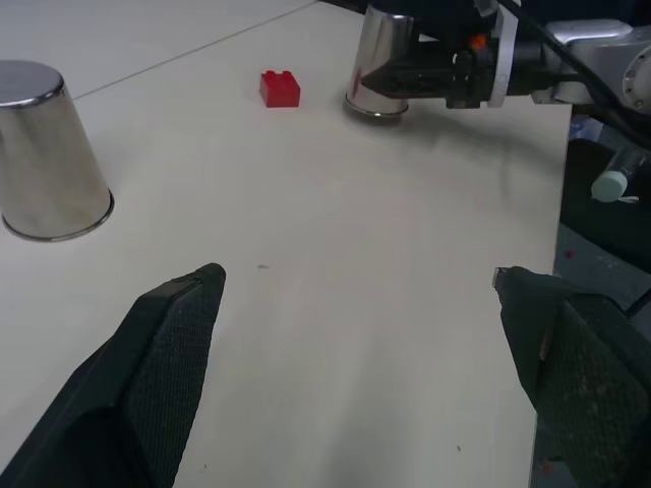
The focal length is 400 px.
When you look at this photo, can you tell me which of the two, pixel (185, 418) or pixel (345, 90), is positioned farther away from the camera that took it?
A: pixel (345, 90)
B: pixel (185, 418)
A

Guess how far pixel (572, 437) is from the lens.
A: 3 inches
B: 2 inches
A

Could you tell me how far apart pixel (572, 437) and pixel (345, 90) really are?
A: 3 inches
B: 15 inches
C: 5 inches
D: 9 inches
B

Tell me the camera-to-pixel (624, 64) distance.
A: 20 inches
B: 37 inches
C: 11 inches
C

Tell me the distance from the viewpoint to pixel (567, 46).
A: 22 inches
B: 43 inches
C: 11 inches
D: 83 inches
C

